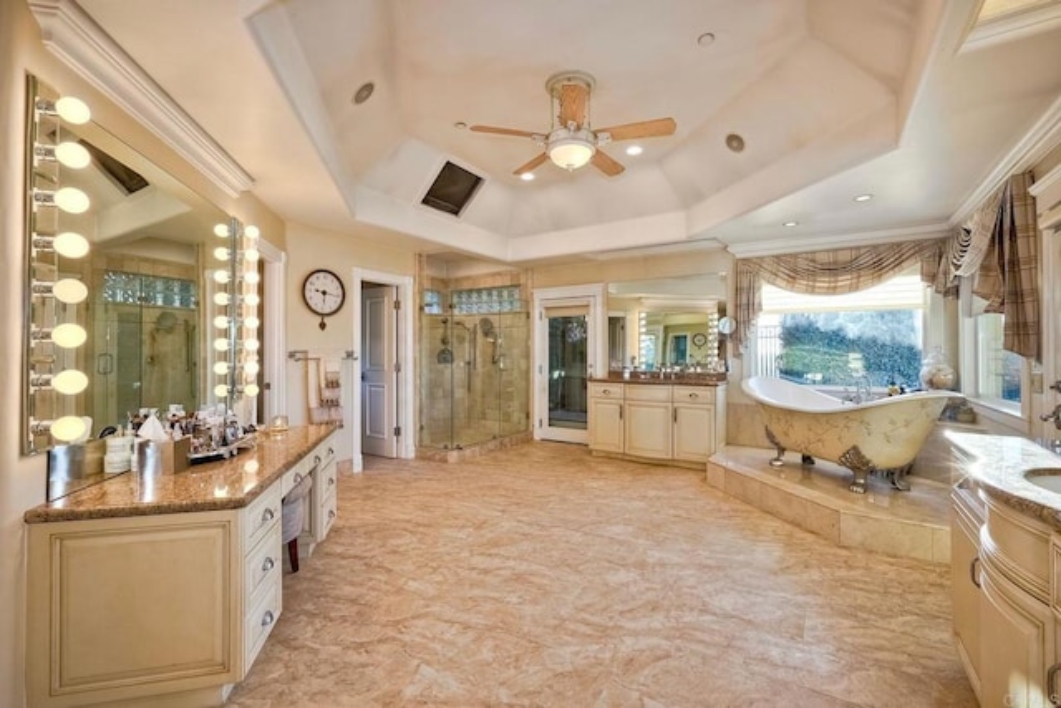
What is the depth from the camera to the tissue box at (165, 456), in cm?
196.6
